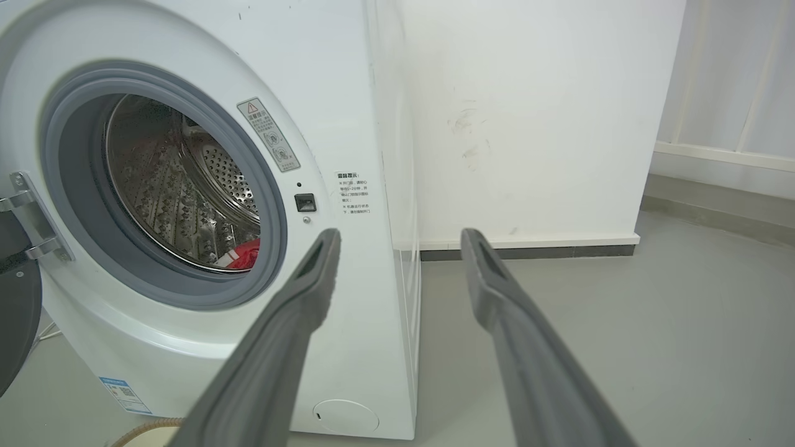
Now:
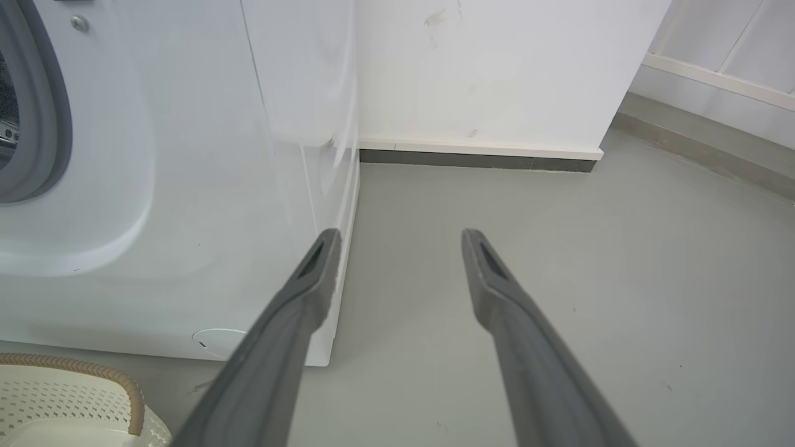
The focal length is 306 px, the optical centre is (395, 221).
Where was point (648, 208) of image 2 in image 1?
[695, 285]
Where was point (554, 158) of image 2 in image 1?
[593, 246]
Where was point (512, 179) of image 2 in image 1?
[556, 268]
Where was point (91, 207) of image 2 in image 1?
hidden
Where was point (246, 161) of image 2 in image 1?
[380, 280]
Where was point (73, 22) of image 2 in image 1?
[304, 220]
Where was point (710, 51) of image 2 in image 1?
[725, 134]
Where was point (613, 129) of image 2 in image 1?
[649, 212]
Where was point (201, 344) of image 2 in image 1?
[317, 415]
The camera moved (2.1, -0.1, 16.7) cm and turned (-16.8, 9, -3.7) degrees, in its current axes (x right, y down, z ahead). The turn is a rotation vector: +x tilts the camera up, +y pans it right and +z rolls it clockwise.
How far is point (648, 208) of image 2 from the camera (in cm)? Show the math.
In image 1: (695, 285)
Lens distortion: too large to triangulate
Depth ≈ 79.9 cm
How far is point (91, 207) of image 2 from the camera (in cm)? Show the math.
In image 1: hidden, so can't triangulate
Depth ≈ 26.0 cm
